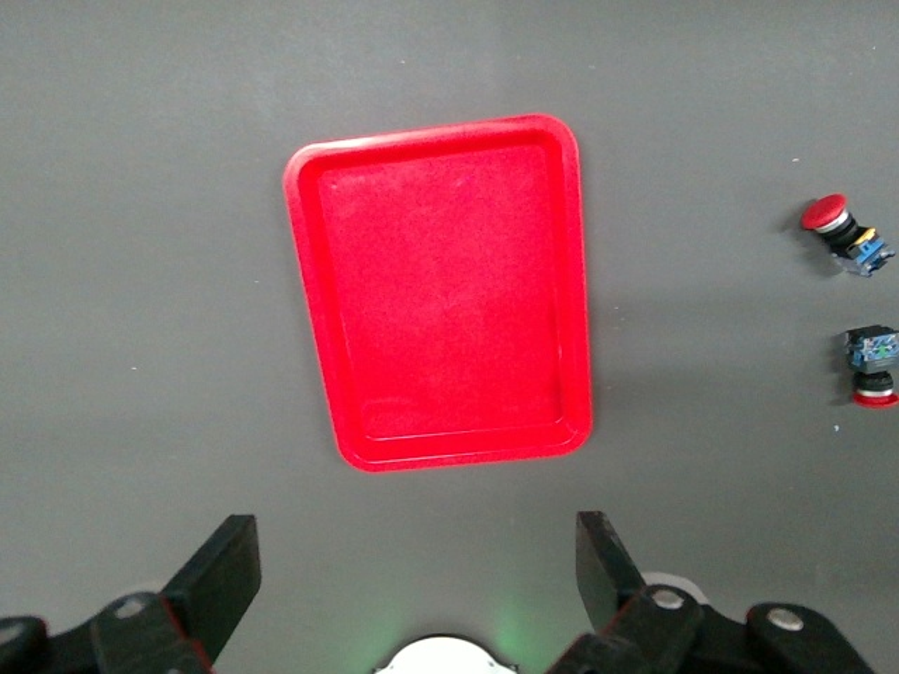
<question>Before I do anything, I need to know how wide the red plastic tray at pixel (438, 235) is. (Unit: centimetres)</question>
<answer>About 26.4 cm.</answer>
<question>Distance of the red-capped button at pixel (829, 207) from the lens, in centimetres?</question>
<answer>About 49.0 cm.</answer>
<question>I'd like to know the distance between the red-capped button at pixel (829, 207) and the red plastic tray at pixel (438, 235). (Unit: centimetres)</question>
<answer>About 35.8 cm.</answer>
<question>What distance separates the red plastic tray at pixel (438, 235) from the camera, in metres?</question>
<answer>About 0.528 m.</answer>
